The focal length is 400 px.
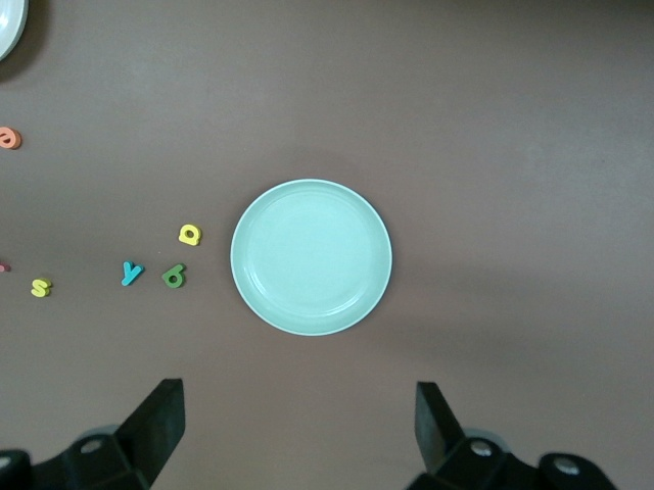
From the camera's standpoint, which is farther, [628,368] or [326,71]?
[628,368]

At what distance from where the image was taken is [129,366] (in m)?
0.550

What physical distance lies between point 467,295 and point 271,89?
35.7cm

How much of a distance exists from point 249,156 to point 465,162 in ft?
0.867

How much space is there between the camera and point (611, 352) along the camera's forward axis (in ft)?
1.717

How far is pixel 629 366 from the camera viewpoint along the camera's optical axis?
526mm

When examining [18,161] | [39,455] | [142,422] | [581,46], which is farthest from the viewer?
[39,455]

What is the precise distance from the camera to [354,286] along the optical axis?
510mm

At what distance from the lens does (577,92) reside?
0.461 meters

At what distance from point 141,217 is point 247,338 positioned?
0.690ft

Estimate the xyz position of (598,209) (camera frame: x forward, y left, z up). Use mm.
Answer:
(487, -334, 46)

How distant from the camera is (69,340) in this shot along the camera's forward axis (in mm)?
545

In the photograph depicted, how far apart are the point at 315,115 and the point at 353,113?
0.149ft

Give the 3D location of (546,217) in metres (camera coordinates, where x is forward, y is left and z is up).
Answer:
(0.491, -0.271, 0.036)

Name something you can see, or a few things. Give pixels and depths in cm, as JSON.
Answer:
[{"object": "green plate", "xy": [312, 256], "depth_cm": 50.6}, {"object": "yellow letter", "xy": [189, 234], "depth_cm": 51.0}, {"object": "olive letter", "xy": [174, 276], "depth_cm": 51.5}]

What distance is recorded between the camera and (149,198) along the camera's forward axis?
0.502 meters

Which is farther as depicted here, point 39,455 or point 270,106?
point 39,455

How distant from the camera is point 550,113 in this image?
0.467 meters
